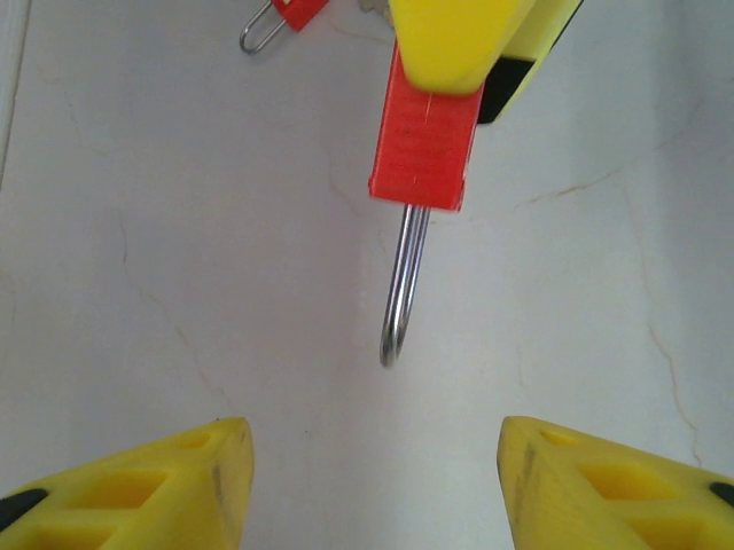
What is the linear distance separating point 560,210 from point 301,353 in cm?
17.8

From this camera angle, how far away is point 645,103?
0.23m

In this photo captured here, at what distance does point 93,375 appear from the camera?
383 millimetres

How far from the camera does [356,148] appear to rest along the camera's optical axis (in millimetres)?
299

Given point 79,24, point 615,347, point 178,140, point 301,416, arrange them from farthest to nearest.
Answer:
point 79,24 → point 178,140 → point 301,416 → point 615,347

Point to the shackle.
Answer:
(400, 285)

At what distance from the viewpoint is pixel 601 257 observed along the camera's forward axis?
0.23 meters

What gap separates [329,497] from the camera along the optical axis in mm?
269

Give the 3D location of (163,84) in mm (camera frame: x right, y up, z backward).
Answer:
(-184, 171, -402)

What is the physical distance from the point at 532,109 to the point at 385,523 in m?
0.25

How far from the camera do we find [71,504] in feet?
0.20

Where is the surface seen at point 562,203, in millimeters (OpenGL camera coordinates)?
(103, 37, -237)

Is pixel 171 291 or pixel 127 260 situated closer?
pixel 171 291

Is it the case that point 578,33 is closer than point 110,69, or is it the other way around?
point 578,33

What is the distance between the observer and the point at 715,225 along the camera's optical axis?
20.6cm

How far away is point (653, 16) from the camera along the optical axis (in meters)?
0.23

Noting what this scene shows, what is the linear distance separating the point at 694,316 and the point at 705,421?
0.05m

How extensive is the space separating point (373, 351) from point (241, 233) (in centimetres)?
13.8
